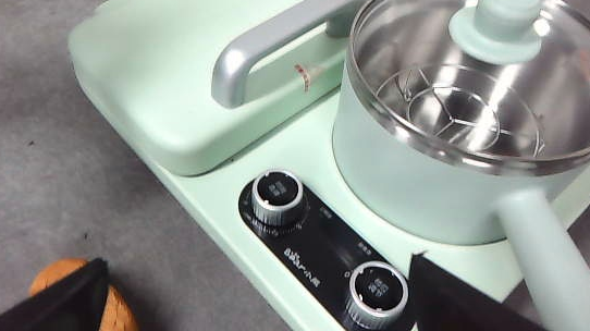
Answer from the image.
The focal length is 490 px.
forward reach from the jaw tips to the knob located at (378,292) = 12.6 cm
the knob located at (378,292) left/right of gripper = Right
